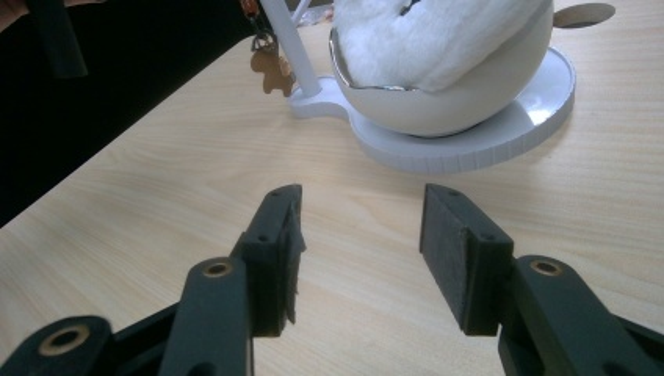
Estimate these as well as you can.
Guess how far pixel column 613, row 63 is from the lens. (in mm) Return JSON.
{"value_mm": 248}
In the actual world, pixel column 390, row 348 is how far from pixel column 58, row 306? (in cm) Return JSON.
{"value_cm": 27.4}
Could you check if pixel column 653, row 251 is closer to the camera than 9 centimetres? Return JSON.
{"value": false}
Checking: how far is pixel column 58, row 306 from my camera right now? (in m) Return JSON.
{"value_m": 0.274}
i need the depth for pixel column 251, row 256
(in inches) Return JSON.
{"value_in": 2.8}
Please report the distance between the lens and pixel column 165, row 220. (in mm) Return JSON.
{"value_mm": 309}
